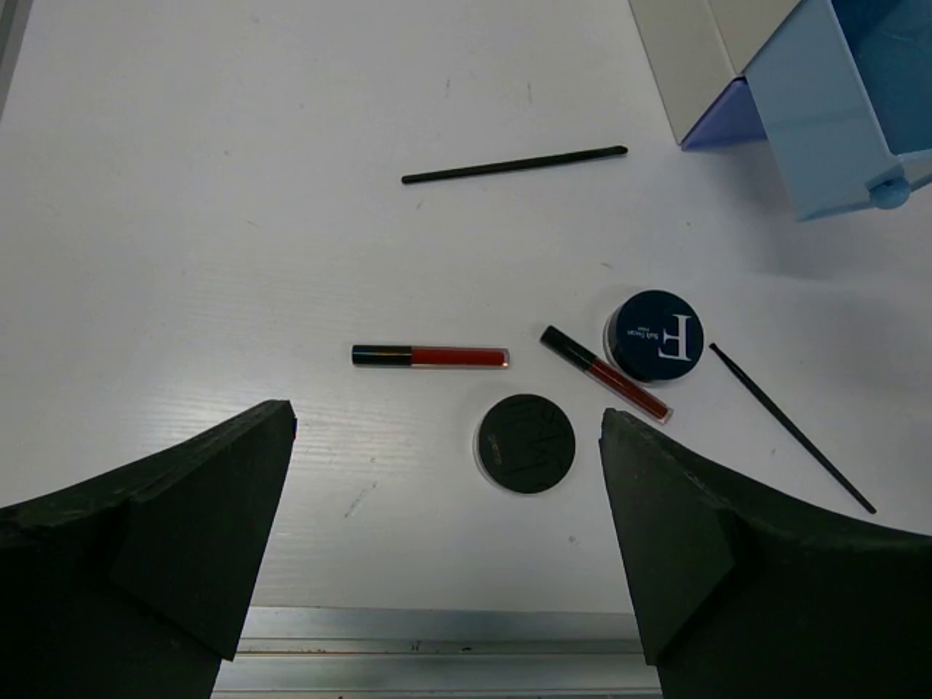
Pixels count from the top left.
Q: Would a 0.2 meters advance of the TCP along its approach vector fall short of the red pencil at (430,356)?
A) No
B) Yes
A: A
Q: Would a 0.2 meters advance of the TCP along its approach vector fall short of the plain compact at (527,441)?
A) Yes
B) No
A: B
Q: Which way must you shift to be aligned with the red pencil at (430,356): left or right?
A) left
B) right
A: A
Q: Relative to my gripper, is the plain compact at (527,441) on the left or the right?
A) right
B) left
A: A
